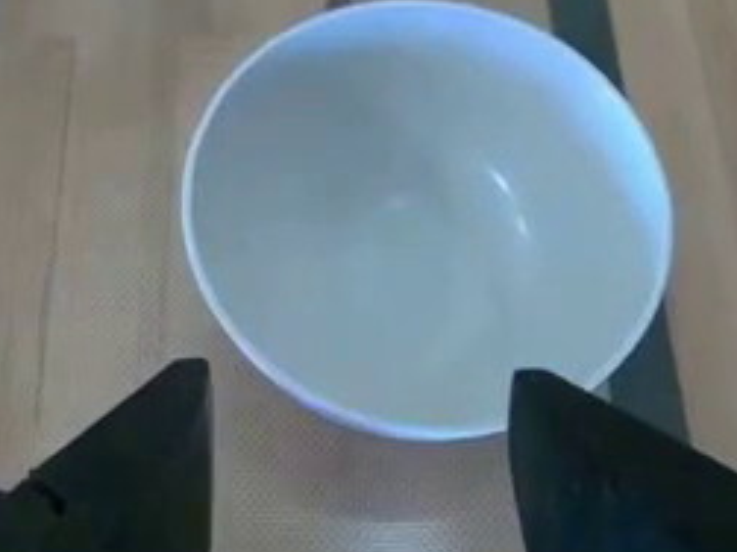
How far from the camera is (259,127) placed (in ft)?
1.04

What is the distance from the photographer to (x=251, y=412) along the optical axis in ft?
1.10

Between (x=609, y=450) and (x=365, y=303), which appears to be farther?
(x=365, y=303)

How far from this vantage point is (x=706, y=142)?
0.40 metres

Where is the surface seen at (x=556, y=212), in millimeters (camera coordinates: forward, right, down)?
(338, 65, -22)

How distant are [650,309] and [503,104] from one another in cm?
9.9

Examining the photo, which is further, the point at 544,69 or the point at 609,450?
the point at 544,69

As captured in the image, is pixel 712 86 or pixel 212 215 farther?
pixel 712 86

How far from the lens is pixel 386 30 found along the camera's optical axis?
325 mm

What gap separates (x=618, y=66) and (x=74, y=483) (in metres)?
0.37

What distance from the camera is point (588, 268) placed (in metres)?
0.32

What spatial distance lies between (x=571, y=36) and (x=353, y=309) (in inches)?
6.45

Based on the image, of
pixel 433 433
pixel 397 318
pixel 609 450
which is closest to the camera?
pixel 609 450

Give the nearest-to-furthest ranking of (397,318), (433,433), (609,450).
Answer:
(609,450), (433,433), (397,318)

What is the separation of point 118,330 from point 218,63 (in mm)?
123

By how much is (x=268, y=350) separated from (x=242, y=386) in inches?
2.66

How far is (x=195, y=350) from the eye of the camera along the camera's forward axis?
0.34 m

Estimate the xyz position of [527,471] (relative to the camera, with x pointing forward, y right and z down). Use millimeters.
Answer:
(102, 16, 20)

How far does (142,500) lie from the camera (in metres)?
0.07

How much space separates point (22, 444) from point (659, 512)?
29.0 cm

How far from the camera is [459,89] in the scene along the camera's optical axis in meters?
0.34

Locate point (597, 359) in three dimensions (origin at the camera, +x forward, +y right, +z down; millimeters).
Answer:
(282, 65, 24)

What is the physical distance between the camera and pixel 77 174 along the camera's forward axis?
36.7 cm
